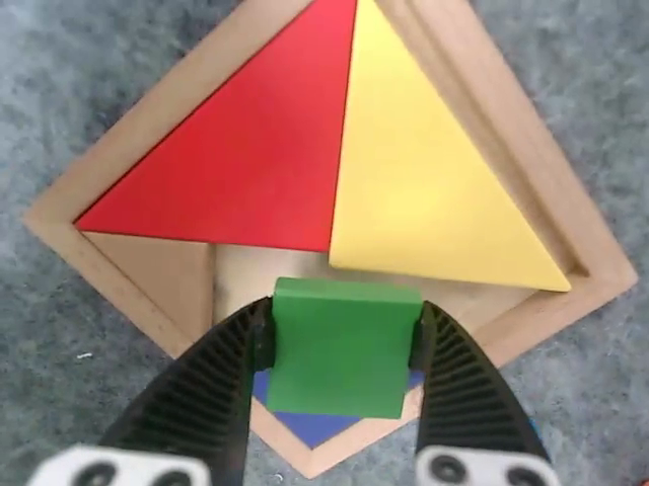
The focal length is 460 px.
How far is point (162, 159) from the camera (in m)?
0.12
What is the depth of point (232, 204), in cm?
12.0
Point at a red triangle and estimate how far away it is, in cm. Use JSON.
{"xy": [244, 162], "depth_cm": 11.7}
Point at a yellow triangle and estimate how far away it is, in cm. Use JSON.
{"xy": [417, 183], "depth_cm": 12.0}
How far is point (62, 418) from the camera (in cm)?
15.9
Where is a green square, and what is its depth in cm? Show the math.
Location: (340, 348)
Edges: (335, 415), (350, 281)
Apparent size = √((350 - 335)² + (415 - 281)²) = 135 px
Physical size ≈ 3.5 cm
Distance from the camera = focal length · physical size / apparent size = 460 · 3.5 / 135 = 11.9 cm
